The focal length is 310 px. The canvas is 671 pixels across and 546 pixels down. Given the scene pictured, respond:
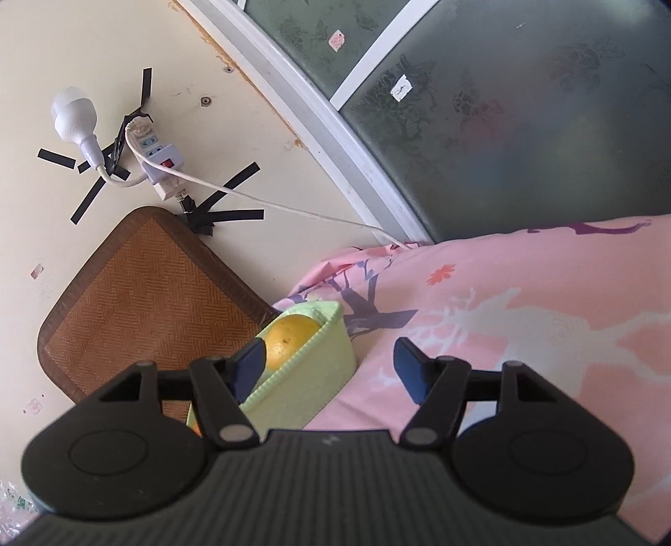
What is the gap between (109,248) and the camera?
426mm

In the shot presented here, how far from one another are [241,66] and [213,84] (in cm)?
6.9

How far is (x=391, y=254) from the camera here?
0.51 metres

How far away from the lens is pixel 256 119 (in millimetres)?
547

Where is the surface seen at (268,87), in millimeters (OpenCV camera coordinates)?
(-112, -345, 519)

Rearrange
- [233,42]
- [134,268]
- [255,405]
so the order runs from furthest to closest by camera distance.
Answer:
[233,42], [134,268], [255,405]

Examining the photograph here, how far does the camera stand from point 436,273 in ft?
0.98

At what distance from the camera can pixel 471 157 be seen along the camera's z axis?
1.125 feet

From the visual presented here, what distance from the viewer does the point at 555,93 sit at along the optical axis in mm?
203

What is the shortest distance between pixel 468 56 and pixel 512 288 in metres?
0.24

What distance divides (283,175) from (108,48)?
1.727 ft

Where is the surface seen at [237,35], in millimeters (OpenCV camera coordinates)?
(-182, -474, 484)

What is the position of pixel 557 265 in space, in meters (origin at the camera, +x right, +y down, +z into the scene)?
(0.156, -0.003, 0.170)

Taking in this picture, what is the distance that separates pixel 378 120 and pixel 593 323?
0.39m

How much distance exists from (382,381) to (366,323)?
0.361 feet

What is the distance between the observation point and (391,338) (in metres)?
0.25

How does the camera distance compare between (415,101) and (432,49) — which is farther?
(415,101)

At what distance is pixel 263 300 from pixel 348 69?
38.1 cm

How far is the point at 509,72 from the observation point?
225 mm

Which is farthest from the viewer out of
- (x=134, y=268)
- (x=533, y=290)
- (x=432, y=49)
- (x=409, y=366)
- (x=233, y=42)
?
(x=233, y=42)

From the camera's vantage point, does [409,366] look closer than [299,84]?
Yes

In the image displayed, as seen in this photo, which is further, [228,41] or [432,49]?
[228,41]

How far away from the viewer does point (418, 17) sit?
0.24 m
